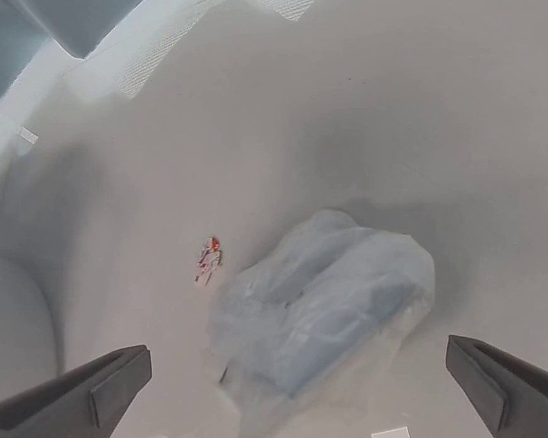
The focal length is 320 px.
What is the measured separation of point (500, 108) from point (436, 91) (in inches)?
1.80

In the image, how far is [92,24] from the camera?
0.913ft

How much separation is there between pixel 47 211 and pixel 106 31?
19.5 cm

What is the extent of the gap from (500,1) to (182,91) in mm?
295

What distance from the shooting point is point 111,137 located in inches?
11.29

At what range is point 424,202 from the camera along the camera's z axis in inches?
7.08

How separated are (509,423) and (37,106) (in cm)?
52.5

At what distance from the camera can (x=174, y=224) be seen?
0.230m

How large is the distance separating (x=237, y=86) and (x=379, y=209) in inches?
6.08

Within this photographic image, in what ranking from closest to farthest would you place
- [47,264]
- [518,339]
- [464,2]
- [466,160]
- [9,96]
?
[518,339]
[466,160]
[464,2]
[47,264]
[9,96]

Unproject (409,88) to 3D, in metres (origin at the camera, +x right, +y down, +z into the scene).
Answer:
(0.095, -0.091, 0.204)

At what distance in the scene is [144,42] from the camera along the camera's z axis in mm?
328

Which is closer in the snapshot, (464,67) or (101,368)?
(101,368)

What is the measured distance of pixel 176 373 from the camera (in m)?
0.197

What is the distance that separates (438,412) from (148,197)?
24.1 centimetres

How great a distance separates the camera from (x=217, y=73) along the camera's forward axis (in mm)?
268

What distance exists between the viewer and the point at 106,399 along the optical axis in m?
0.074

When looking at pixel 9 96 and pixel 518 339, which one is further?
pixel 9 96

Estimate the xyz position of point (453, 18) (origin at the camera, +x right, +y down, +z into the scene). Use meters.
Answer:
(0.145, -0.162, 0.211)

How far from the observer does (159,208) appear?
240 mm

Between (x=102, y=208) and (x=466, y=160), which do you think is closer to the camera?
(x=466, y=160)

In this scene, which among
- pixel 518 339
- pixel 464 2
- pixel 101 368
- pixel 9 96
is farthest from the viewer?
pixel 9 96

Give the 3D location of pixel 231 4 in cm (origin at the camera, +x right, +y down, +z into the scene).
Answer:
(-4.9, -22.5, 30.1)
